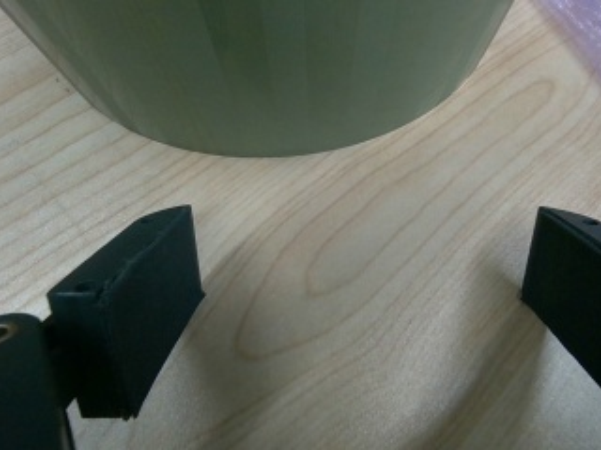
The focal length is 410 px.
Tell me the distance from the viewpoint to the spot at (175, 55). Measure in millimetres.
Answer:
Depth: 87 mm.
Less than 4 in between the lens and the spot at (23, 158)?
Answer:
No.
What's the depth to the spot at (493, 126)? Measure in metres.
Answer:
Roughly 0.119 m.
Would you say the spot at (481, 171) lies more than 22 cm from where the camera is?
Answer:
No.
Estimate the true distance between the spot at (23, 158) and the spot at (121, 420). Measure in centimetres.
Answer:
I get 8.2 cm.
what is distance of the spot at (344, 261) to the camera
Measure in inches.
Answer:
4.1 in, roughly.
